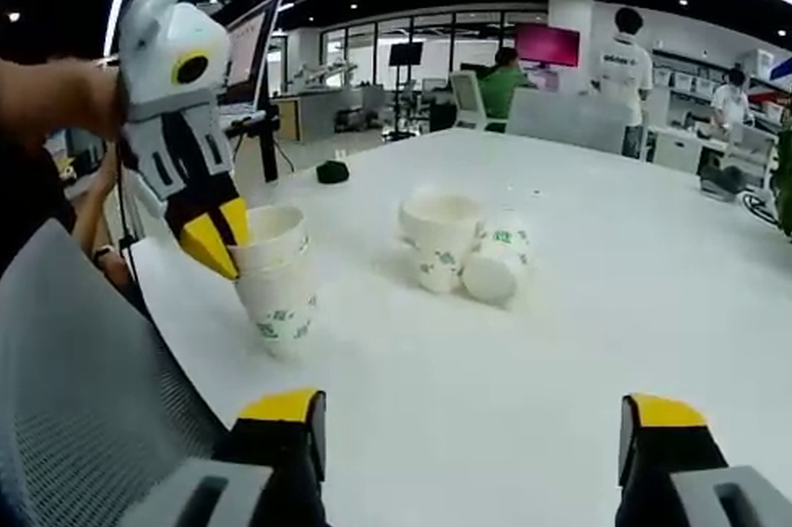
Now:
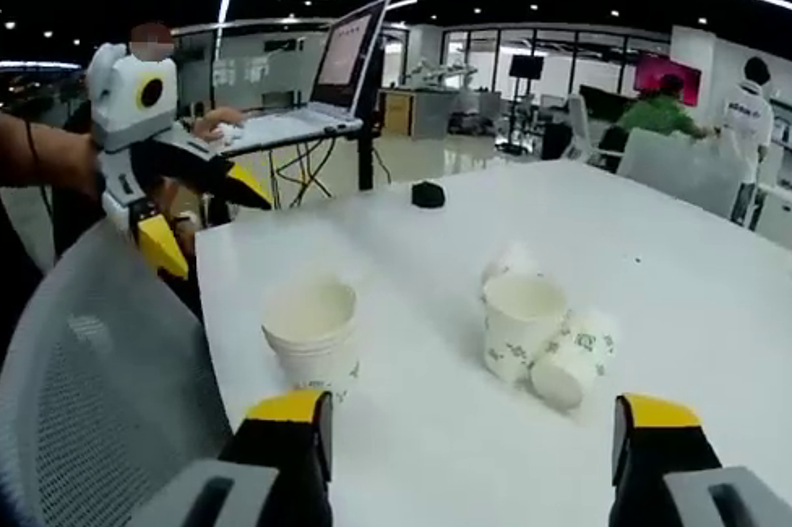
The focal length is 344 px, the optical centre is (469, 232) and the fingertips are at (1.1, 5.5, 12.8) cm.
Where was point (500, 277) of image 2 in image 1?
[419, 199]
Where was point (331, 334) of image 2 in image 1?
[288, 258]
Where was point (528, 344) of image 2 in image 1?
[454, 250]
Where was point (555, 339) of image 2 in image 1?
[476, 243]
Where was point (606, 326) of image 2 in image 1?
[518, 225]
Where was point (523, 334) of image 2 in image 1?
[449, 240]
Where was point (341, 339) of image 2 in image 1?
[296, 268]
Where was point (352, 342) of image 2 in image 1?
[305, 276]
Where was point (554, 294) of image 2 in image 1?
[469, 203]
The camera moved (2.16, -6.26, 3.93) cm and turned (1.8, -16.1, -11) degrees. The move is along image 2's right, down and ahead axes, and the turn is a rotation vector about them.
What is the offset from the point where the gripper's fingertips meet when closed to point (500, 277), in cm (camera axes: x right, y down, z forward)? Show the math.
Same point in image 1: (419, 199)
Lens distortion: small
With the camera's turn undone = (419, 199) rotated by (-1.8, 16.1, 11) degrees = (522, 210)
Disparity in y = 210 - 277 = -67 px
Pixels from centre = 210 - 232 = -22 px
Depth = (focal length * move down - pixels from centre * move ahead) / disparity = (344 * (-6.26) - (-22) * 3.93) / (-67) = (-2153.44 - (-86.46)) / (-67) = -2066.98 / (-67) = 30.9 cm
Right of the camera = (x - centre x) * depth / focal length = (500 - 469) * 30.9 / 344 = 2.8 cm
Down from the camera = (y - centre y) * depth / focal length = (277 - 232) * 30.9 / 344 = 4.0 cm
From the fingertips = (right, down, depth) - fingertips = (2.8, 4.0, 30.9) - (1.1, 5.5, 12.8) = (1.7, -1.5, 18.1) cm
Between the fingers? no
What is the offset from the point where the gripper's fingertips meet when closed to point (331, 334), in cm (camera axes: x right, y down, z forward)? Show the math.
Same point in image 1: (288, 258)
Lens distortion: too large to triangulate
Depth ~ 19.7 cm
Right of the camera ~ -8.6 cm
Down from the camera ~ 6.4 cm
From the fingertips = (right, down, depth) - fingertips = (-8.6, 6.4, 19.7) - (1.1, 5.5, 12.8) = (-9.7, 0.9, 6.9) cm
Between the fingers? no
